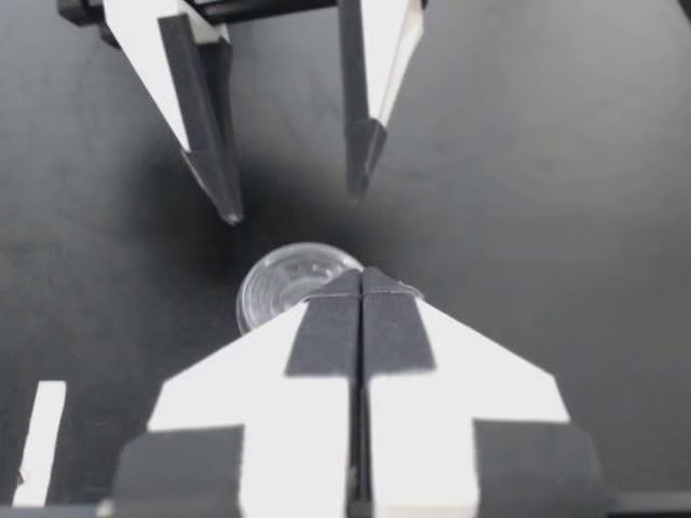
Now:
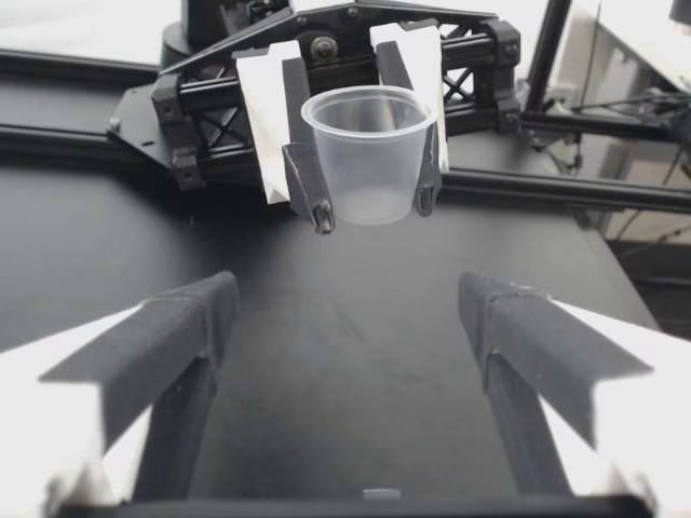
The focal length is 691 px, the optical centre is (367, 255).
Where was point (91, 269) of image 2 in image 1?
out of view
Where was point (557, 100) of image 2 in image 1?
out of view
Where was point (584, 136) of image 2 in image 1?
out of view
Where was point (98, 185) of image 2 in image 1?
out of view
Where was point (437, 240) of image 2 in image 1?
out of view
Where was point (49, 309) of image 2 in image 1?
out of view
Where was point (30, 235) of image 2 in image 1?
out of view
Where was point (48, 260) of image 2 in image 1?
out of view
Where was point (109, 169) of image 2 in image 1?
out of view
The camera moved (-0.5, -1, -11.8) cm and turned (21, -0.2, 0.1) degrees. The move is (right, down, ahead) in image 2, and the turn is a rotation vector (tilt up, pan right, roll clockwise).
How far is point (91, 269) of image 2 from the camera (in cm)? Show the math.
Match in image 1: out of view, so can't triangulate
Depth by eye ≈ 36.4 cm
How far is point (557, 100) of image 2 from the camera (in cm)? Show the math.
Match in image 1: out of view, so can't triangulate
Depth by eye ≈ 60.0 cm
